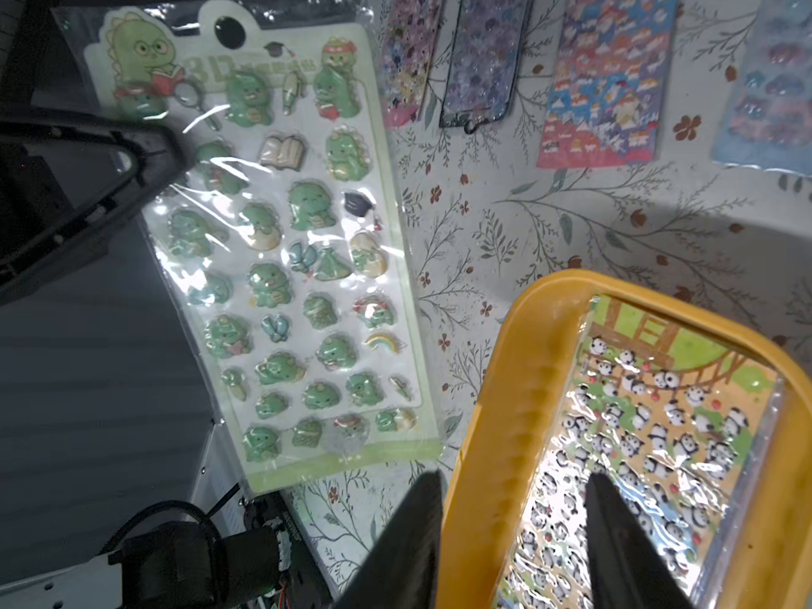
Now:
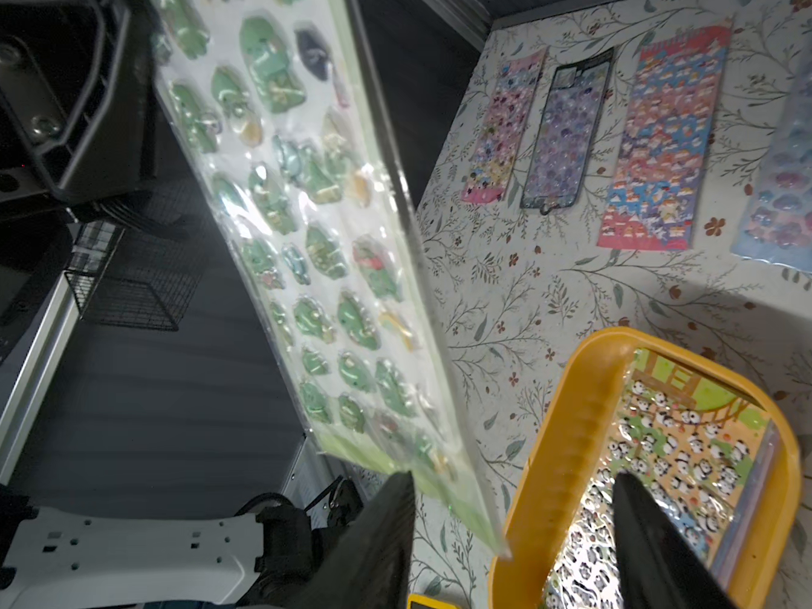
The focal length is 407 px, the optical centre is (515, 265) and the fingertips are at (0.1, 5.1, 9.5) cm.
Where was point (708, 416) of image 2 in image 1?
[690, 377]
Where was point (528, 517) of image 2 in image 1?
[470, 514]
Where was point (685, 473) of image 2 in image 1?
[662, 452]
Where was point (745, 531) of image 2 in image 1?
[741, 521]
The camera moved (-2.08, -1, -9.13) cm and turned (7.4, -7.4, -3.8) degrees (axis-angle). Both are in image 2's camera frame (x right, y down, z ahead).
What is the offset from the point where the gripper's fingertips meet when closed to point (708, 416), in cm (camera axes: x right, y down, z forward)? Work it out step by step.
Same point in image 1: (690, 377)
Lens distortion: small
Corrected for the turn = (690, 377) rotated by (-7.4, 7.4, 3.8) degrees = (756, 461)
Disparity in x = 756 - 708 = 48 px
Pixels from centre = 756 - 515 = 241 px
Depth = (focal length * move right - pixels from centre * move ahead) / disparity = (407 * (-2.08) - 241 * (-9.13)) / 48 = (-846.56 - (-2200.33)) / 48 = 1353.77 / 48 = 28.2 cm
Right of the camera ~ 13.3 cm
Down from the camera ~ 9.8 cm
Offset = (right, down, depth) - fingertips = (13.3, 9.8, 28.2) - (0.1, 5.1, 9.5) = (13.2, 4.7, 18.7) cm
Between the fingers? no
